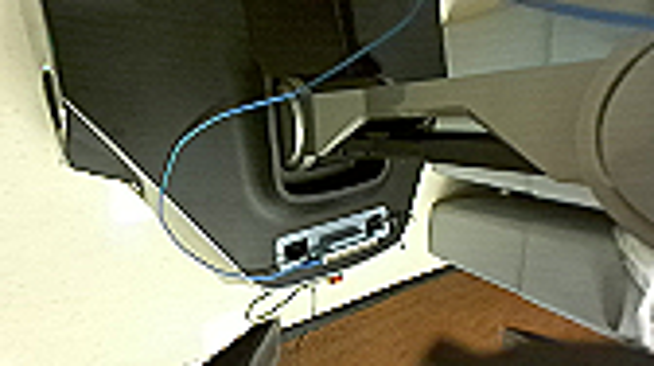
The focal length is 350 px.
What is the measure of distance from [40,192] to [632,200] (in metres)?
0.820

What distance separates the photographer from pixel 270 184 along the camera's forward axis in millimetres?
491

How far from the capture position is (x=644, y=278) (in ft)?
2.365

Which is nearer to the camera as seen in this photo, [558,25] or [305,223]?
[305,223]

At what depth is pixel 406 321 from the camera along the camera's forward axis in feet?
4.076

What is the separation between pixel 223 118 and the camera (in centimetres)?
46.4

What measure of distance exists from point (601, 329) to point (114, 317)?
1.090 metres

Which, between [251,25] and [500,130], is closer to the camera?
[500,130]

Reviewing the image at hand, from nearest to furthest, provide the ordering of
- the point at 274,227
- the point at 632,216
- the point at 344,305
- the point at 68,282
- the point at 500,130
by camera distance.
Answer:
the point at 632,216 < the point at 500,130 < the point at 274,227 < the point at 68,282 < the point at 344,305

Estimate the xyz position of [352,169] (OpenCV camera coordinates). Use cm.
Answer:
(4.6, -2.5, 63.6)

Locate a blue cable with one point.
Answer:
[188, 134]

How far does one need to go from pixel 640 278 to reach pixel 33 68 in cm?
122.1

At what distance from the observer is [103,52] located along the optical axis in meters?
0.402

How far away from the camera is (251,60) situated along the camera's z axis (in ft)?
1.561

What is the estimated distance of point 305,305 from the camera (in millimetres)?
993

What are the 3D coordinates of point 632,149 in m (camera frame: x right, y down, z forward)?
(0.149, -0.016, 0.172)

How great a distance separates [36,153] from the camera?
0.628 metres

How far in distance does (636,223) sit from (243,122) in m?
0.412
